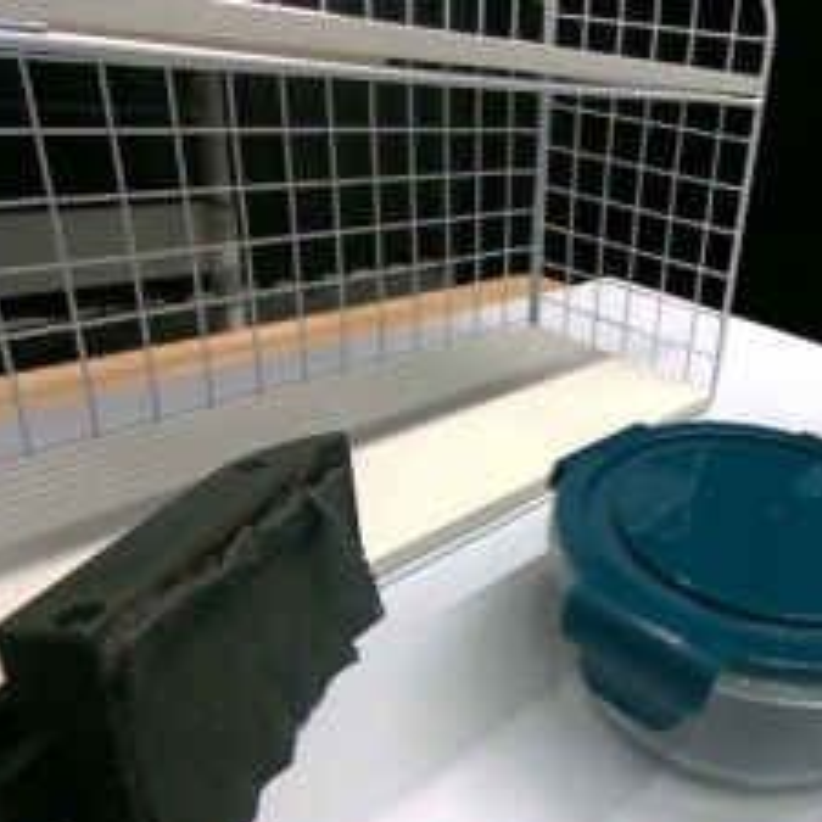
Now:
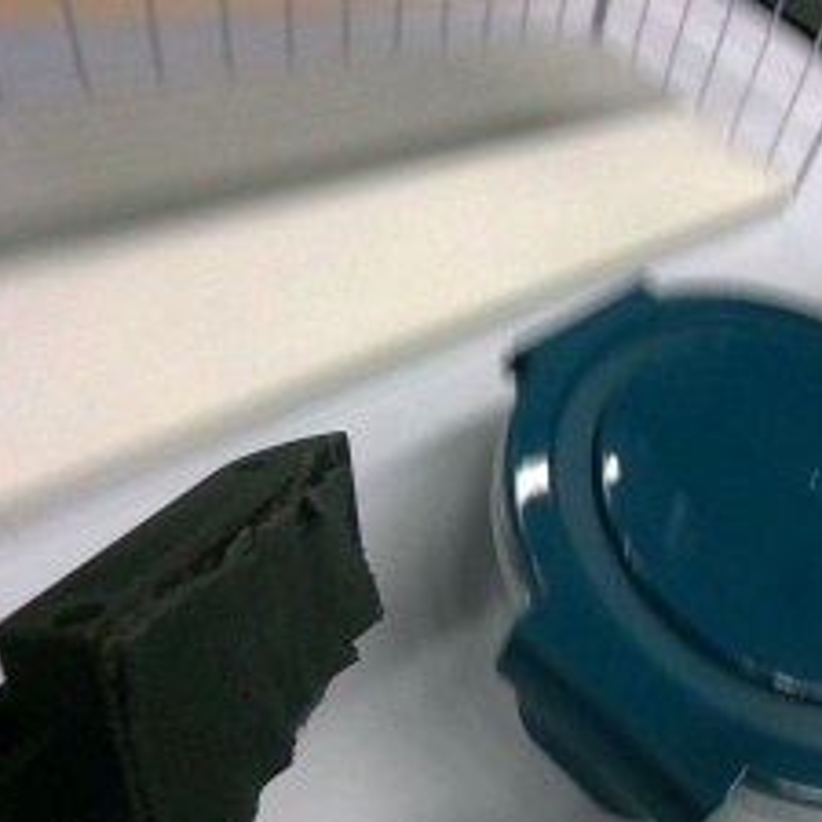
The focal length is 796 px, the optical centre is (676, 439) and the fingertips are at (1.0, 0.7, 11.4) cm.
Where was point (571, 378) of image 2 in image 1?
[595, 475]
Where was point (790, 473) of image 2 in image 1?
[760, 511]
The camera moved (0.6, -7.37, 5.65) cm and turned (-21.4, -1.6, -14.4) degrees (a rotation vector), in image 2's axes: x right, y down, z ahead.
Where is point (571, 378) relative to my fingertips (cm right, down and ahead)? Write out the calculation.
Match in image 1: (595, 475)
Lens distortion: small
With the camera's turn undone = (595, 475) rotated by (21.4, 1.6, 14.4) degrees = (646, 151)
Parallax in y = 151 - 378 = -227 px
Pixels from centre = 151 - 439 = -288 px
Depth = (focal length * move down - pixels from centre * move ahead) / parallax = (796 * (-7.37) - (-288) * 5.65) / (-227) = (-5866.52 - (-1627.2)) / (-227) = -4239.32 / (-227) = 18.7 cm
Right of the camera = (x - centre x) * depth / focal length = (571 - 676) * 18.7 / 796 = -2.5 cm
Down from the camera = (y - centre y) * depth / focal length = (378 - 439) * 18.7 / 796 = -1.4 cm
From the fingertips = (right, down, depth) - fingertips = (-2.5, -1.4, 18.7) - (1.0, 0.7, 11.4) = (-3.5, -2.1, 7.3) cm
Between the fingers? no
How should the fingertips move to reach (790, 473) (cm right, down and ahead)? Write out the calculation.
Match in image 1: (760, 511)
Lens distortion: small
With the camera's turn undone = (760, 511) rotated by (21.4, 1.6, 14.4) degrees = (803, 233)
Parallax in y = 233 - 473 = -240 px
Pixels from centre = 233 - 439 = -206 px
Depth = (focal length * move down - pixels from centre * move ahead) / parallax = (796 * (-7.37) - (-206) * 5.65) / (-240) = (-5866.52 - (-1163.9)) / (-240) = -4702.62 / (-240) = 19.6 cm
Right of the camera = (x - centre x) * depth / focal length = (790 - 676) * 19.6 / 796 = 2.8 cm
Down from the camera = (y - centre y) * depth / focal length = (473 - 439) * 19.6 / 796 = 0.8 cm
From the fingertips = (right, down, depth) - fingertips = (2.8, 0.8, 19.6) - (1.0, 0.7, 11.4) = (1.8, 0.1, 8.2) cm
Between the fingers? no
